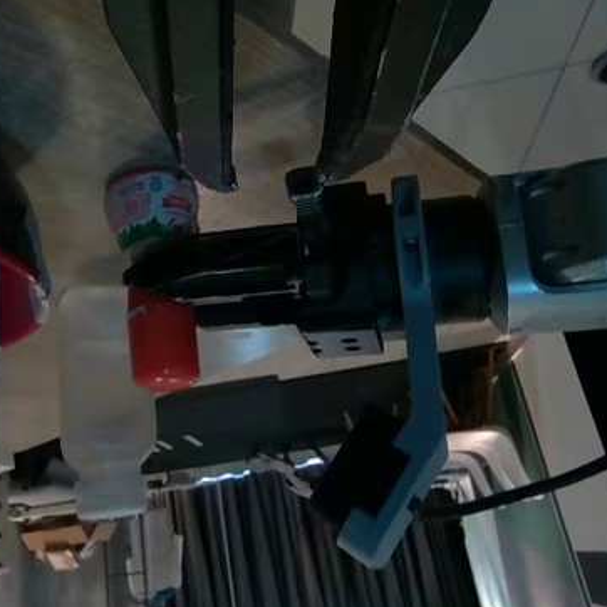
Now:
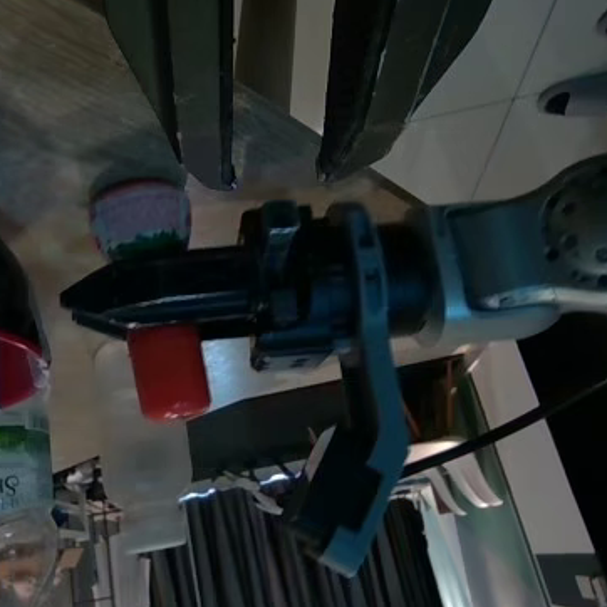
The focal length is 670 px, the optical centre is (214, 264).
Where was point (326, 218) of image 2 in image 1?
moved
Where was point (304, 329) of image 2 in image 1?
moved
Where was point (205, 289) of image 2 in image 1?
moved
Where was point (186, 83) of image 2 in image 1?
on the gripper
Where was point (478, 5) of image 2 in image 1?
on the gripper
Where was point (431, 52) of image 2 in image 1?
on the gripper
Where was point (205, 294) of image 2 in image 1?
moved
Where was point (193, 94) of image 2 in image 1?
on the gripper
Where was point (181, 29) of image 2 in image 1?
on the gripper
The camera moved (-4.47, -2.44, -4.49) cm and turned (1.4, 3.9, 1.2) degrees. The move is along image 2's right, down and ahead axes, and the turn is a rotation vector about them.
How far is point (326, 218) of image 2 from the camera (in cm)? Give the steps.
Same point in image 1: it moved, so can't triangulate
Estimated depth ≈ 26.6 cm
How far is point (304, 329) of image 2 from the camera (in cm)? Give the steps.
Same point in image 1: it moved, so can't triangulate
Estimated depth ≈ 25.1 cm
